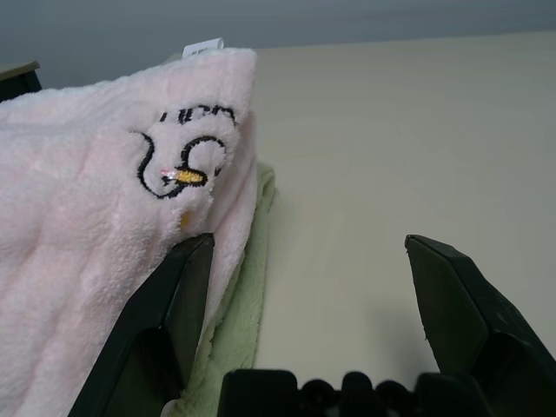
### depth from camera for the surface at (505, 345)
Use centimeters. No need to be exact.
The camera is 7cm from the surface at (505, 345).

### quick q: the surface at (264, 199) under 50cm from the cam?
yes

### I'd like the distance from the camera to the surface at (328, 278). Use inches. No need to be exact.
The surface at (328, 278) sits about 7in away.

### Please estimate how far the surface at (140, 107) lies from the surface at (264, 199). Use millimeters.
Straight line: 108mm.

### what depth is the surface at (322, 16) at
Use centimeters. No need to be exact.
I'd say 79cm.

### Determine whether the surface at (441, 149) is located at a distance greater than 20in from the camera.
no

